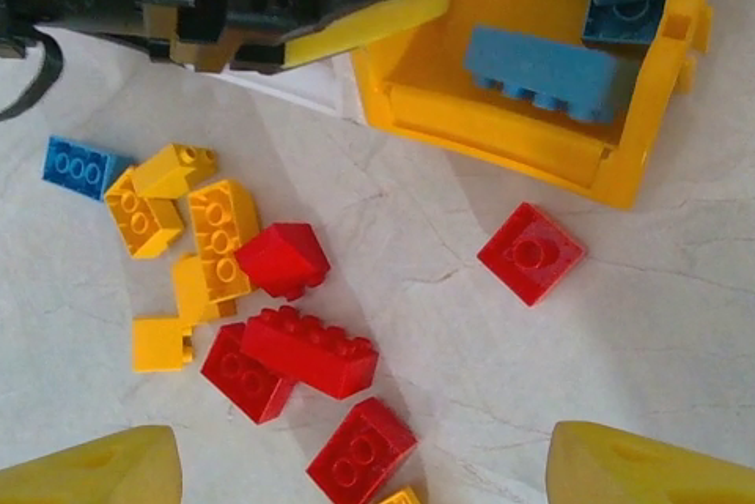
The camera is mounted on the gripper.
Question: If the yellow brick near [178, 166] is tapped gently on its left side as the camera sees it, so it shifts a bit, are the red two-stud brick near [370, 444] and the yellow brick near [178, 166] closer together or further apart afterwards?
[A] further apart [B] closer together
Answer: [B] closer together

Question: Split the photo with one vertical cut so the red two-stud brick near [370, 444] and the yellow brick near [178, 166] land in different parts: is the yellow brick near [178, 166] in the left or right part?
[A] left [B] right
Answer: [A] left

